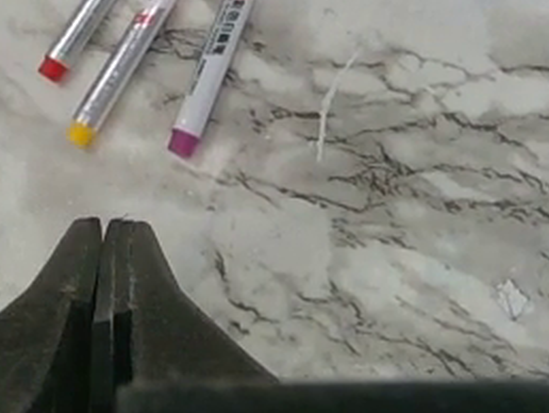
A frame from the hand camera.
[request] Between the spot at pixel 107,316 and the spot at pixel 520,39, what's the distance in mm? Tell me briefly.
[reply] Somewhere around 208 millimetres.
[request] Tell me how far into the scene the spot at pixel 371,101 sits, measured from the camera. Report lengths in mm. Tell me briefly.
[reply] 279 millimetres from the camera.
[request] How far off is the spot at pixel 520,39 from whoever took this picture in mm? Tell me briefly.
[reply] Somewhere near 270 millimetres.
